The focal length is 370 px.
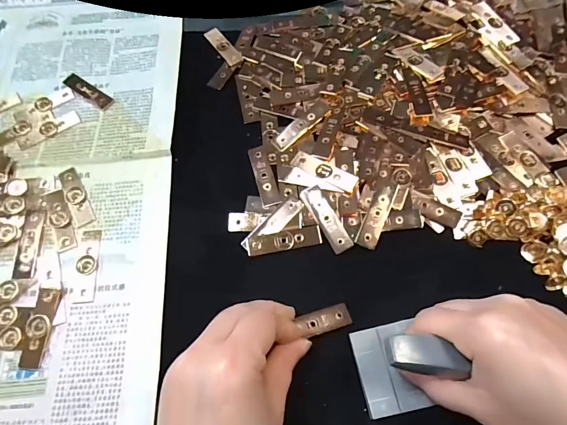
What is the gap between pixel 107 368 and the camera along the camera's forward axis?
267mm

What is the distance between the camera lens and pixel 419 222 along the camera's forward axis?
29.8cm

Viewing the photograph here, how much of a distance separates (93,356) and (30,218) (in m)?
0.132

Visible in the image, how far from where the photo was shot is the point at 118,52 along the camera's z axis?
389mm

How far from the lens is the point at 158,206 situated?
1.040ft

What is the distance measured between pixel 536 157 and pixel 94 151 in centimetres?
38.7

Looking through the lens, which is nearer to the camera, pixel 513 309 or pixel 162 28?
pixel 513 309

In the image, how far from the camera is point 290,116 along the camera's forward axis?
345mm

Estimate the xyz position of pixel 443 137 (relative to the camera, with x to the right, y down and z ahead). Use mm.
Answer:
(140, -66, 324)

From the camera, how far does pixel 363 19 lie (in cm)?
38.4

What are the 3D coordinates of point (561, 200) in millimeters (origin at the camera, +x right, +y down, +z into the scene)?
(221, -10, 295)

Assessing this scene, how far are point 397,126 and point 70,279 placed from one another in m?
0.301

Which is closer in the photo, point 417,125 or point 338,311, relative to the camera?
point 338,311

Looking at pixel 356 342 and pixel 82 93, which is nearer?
pixel 356 342

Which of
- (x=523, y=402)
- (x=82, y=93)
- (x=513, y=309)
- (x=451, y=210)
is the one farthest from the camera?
(x=82, y=93)

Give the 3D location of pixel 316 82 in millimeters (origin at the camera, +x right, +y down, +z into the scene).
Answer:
(32, -123, 352)

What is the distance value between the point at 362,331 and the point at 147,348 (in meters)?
0.157

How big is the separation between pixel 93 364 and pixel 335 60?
1.085 feet

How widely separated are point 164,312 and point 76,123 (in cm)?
20.8

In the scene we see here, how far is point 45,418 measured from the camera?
10.04 inches

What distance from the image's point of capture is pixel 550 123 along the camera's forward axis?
1.087 ft

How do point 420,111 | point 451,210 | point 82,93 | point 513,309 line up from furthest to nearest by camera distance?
point 82,93 → point 420,111 → point 451,210 → point 513,309

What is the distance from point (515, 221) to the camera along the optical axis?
0.955ft
